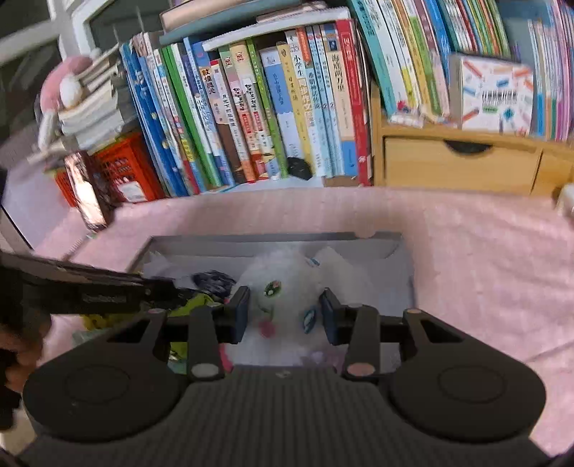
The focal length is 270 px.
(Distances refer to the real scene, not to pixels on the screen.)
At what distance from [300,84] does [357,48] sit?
0.10 m

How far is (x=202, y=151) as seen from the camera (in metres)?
0.42

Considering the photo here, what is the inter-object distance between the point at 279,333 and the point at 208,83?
366 mm

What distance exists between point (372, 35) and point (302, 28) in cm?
9.1

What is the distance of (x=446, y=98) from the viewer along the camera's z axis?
29.7 centimetres

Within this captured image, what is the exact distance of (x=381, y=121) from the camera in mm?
307

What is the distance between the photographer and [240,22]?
28.1 centimetres

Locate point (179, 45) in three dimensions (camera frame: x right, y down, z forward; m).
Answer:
(-0.155, -0.274, 0.305)

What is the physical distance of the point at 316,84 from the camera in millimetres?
327

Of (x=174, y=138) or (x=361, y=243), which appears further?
(x=174, y=138)

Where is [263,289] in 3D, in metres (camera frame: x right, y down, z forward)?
(-0.010, 0.029, 0.131)

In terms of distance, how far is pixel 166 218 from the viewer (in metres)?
0.41

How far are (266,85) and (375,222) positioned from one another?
249 mm

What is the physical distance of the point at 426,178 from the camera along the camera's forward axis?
1.036ft

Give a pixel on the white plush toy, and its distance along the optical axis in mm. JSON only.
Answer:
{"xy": [287, 284], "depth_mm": 130}

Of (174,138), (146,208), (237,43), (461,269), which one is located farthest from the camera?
(146,208)

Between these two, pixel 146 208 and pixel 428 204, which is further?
pixel 146 208

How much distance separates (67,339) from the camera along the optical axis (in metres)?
0.25
